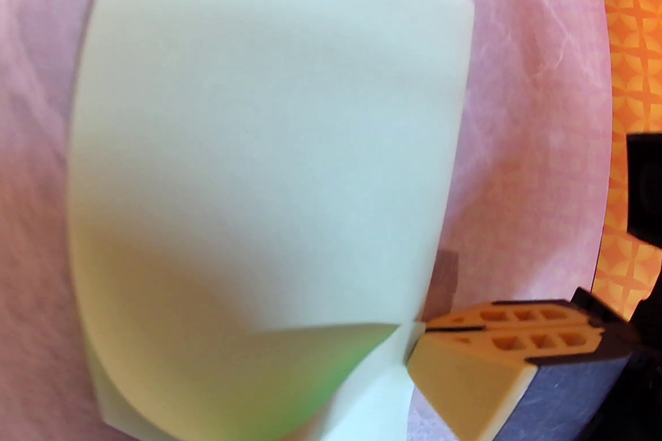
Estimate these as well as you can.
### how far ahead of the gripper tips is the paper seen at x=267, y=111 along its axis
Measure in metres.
0.013 metres forward.

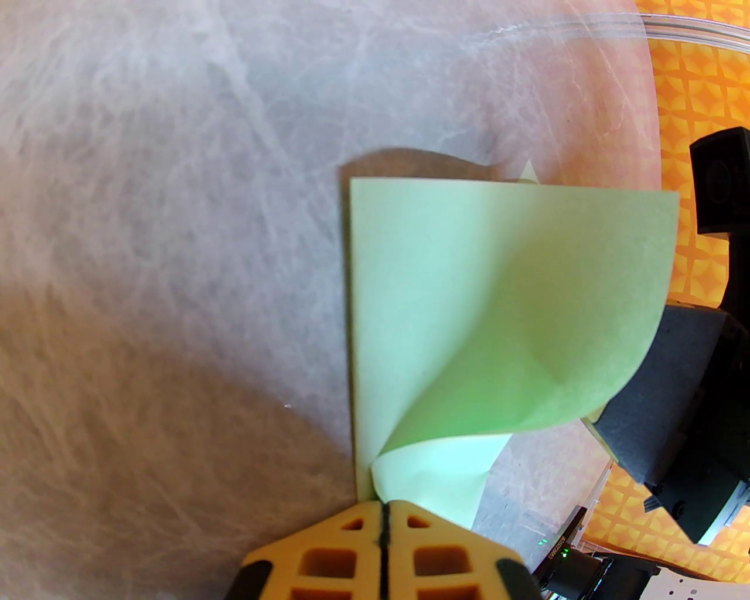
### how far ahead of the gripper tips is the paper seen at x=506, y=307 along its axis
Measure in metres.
0.018 metres forward.

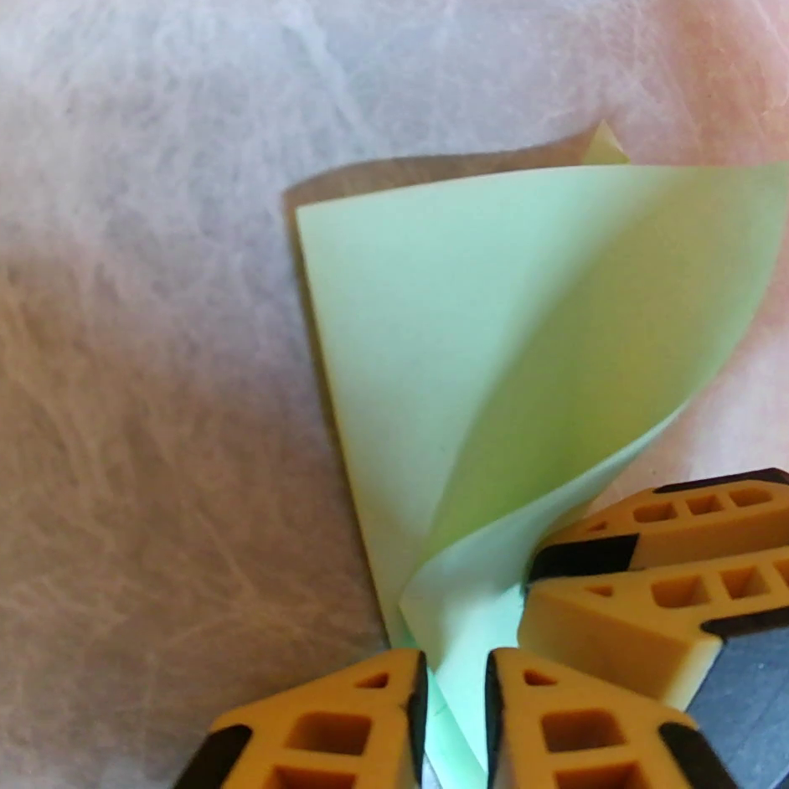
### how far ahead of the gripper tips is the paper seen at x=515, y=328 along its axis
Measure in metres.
0.028 metres forward.

